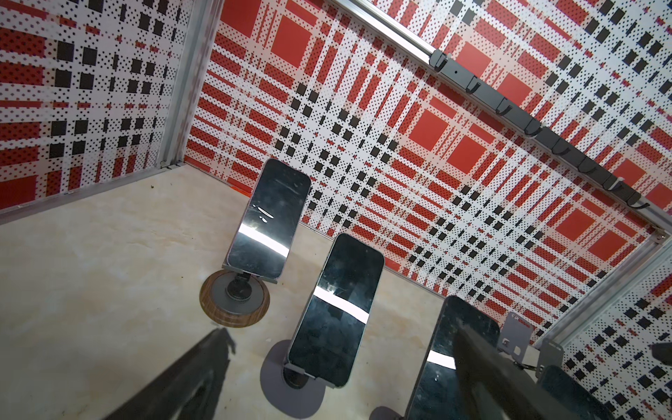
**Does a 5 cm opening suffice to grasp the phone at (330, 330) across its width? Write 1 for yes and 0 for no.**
0

